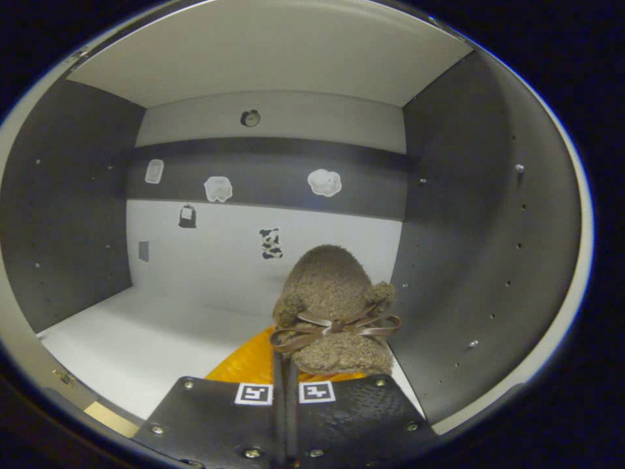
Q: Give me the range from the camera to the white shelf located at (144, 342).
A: 16.6 centimeters
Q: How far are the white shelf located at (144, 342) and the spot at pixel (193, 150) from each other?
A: 32.3 centimeters
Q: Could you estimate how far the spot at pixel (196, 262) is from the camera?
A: 28.5 centimeters
